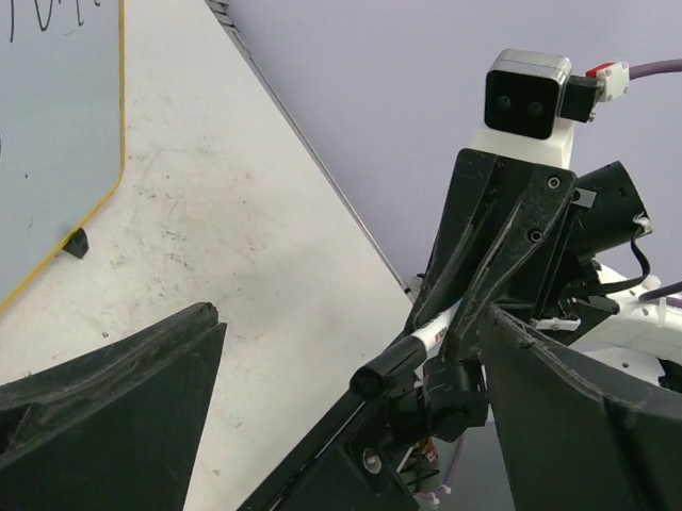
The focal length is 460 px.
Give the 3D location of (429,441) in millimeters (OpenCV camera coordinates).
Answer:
(128, 266, 650)

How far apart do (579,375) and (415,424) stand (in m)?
0.515

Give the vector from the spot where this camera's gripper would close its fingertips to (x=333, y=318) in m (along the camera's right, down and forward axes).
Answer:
(-0.012, 0.068, 0.483)

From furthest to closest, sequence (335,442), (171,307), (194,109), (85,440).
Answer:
(194,109) > (335,442) > (171,307) > (85,440)

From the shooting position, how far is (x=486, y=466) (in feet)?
2.314

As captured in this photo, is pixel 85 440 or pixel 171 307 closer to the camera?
pixel 85 440

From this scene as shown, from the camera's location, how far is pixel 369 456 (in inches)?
21.22

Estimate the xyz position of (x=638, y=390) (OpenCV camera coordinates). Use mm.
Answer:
(52, 24, 77)

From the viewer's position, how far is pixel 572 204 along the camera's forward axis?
25.1cm

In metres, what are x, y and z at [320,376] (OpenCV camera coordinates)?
(-0.025, 0.147, 0.563)

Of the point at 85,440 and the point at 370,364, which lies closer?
the point at 85,440

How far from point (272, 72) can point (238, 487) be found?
0.752 metres

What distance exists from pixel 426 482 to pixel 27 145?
1.849ft

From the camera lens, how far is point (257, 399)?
484 mm

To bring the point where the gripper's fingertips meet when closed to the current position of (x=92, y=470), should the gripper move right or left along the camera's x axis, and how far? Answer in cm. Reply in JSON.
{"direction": "left", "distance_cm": 4.6}

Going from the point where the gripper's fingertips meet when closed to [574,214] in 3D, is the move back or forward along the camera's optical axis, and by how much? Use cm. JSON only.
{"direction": "forward", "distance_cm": 10.5}

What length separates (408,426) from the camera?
0.567 meters

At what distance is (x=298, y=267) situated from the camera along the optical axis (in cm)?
64.1

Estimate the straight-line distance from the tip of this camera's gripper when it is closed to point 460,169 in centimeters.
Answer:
14.3

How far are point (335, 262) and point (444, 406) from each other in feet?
0.912

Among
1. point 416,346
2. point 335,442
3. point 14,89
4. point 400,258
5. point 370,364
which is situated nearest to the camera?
point 370,364

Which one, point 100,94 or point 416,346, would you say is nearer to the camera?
point 416,346

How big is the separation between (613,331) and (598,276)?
6.6cm

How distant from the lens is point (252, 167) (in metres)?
0.683

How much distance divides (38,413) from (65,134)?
34.7 centimetres

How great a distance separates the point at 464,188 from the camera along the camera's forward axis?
9.94 inches

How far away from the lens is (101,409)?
0.276 feet
